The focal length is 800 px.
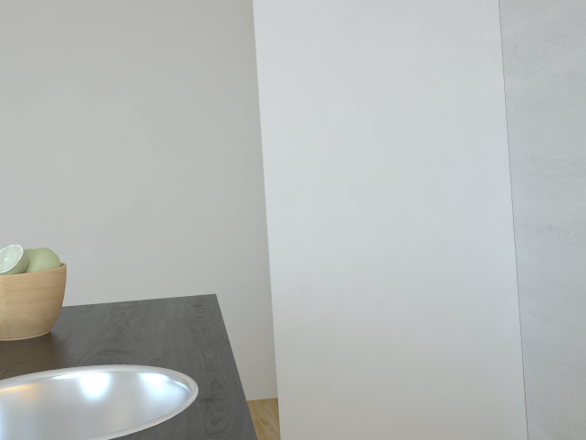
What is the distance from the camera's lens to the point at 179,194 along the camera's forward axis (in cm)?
428

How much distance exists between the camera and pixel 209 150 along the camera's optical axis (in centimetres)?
429

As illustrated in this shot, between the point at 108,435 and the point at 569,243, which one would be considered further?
the point at 569,243

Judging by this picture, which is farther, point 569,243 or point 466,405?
point 466,405

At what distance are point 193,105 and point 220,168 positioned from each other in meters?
0.37

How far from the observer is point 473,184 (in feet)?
10.2

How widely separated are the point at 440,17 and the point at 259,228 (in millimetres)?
1729

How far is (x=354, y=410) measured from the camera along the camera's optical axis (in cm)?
309

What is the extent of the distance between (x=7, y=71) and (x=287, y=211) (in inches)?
78.7

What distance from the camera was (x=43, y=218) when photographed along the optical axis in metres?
4.19

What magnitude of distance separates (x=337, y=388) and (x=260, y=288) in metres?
1.38

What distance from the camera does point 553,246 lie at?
282 centimetres

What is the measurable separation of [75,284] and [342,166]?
6.22 feet

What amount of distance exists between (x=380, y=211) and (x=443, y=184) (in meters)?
0.27

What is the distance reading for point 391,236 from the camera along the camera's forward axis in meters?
3.06

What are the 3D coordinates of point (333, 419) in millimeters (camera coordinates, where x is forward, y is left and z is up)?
(3078, -152, -750)

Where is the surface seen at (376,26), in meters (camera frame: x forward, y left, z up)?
(3.00, -0.32, 0.74)

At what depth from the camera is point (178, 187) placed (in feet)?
14.0

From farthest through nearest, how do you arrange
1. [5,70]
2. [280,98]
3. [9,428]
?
[5,70], [280,98], [9,428]

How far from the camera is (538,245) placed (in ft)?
9.61

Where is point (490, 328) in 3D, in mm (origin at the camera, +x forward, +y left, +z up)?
(3142, -761, -418)

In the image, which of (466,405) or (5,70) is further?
(5,70)

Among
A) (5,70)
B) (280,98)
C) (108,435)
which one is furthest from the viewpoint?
(5,70)
